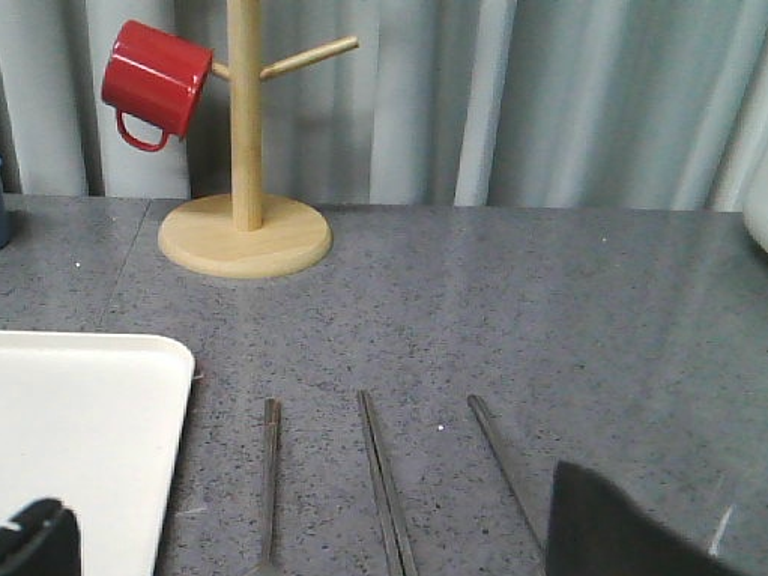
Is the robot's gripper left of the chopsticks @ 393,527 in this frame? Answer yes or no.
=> yes
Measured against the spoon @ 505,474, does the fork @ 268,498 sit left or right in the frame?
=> left
